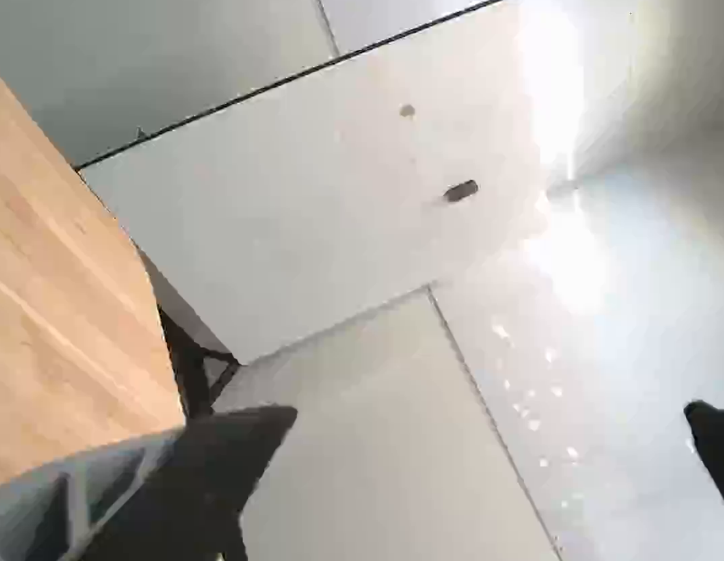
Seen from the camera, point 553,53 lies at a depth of 2.57 m.
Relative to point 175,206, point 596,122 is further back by 0.64 m.
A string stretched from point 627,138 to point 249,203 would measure 1.89 m.
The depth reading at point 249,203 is 2.35 m.
